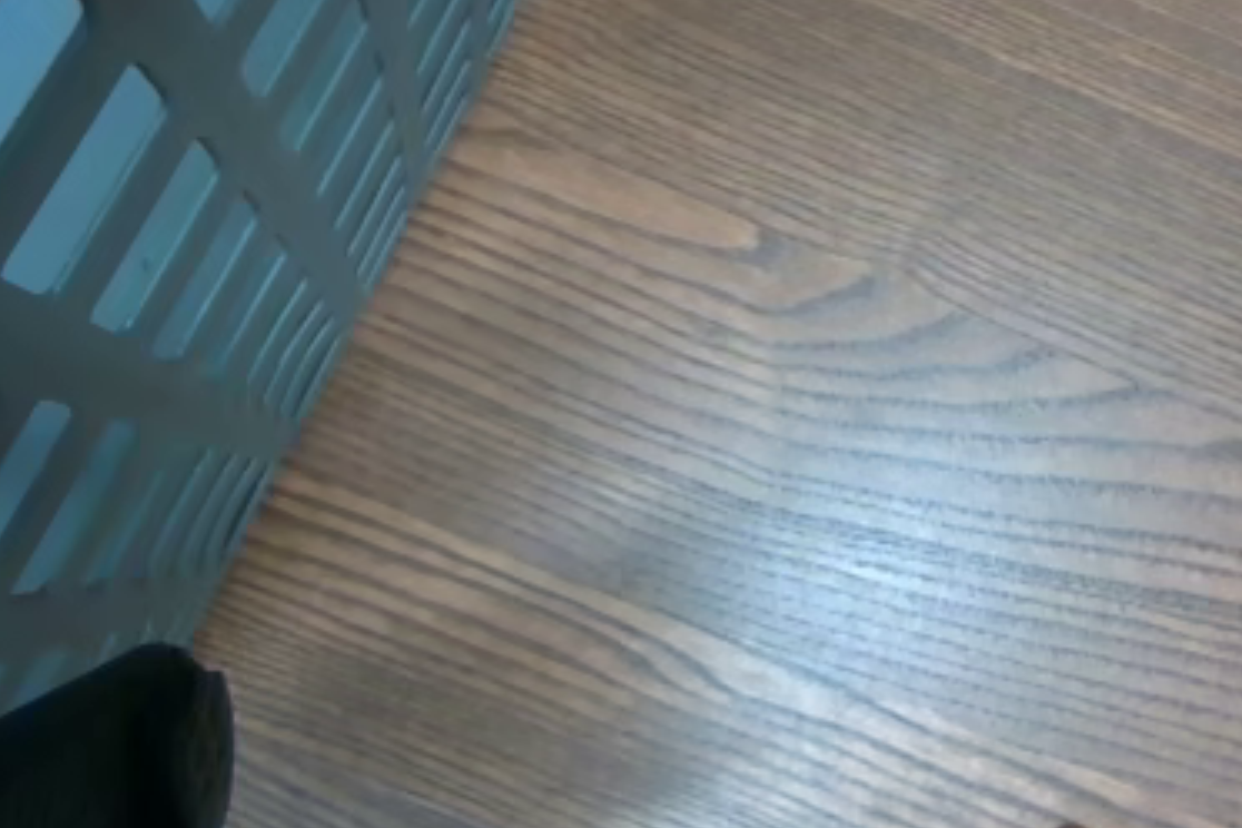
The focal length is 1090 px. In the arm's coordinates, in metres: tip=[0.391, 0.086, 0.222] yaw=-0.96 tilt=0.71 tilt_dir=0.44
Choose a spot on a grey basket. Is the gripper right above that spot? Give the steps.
Grey basket: at (161, 145)
Going straight down, the gripper lands at: (612, 624)
Error right in the picture ~ -0.065 m
Error up in the picture ~ 0.063 m
Picture right, in the arm's axes = (cos(yaw), sin(yaw)) = (cos(-0.96), sin(-0.96)) = (0.574, -0.819)
Picture up, in the arm's axes = (-sin(yaw), cos(yaw)) = (0.819, 0.574)
Move = error right * picture right + error up * picture up = -0.065 * (0.574, -0.819) + 0.063 * (0.819, 0.574) = (0.014, 0.089) m
Goal = tip + move = (0.391, 0.086) + (0.014, 0.089) = (0.405, 0.175) m
Distance to move = sqrt(0.014**2 + 0.089**2) = 0.090 m
Lined up (within 0.02 m)? 0.090 >= 0.02, so no
